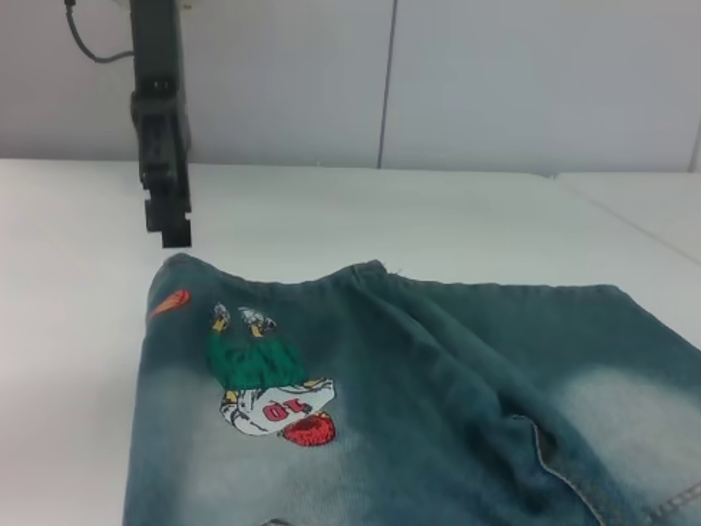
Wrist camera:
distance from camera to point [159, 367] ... 46.8 cm.
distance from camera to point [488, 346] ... 50.0 cm.
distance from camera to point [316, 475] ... 40.4 cm.
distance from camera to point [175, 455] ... 40.1 cm.
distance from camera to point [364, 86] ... 90.6 cm.
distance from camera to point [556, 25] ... 91.8 cm.
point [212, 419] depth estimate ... 43.9 cm.
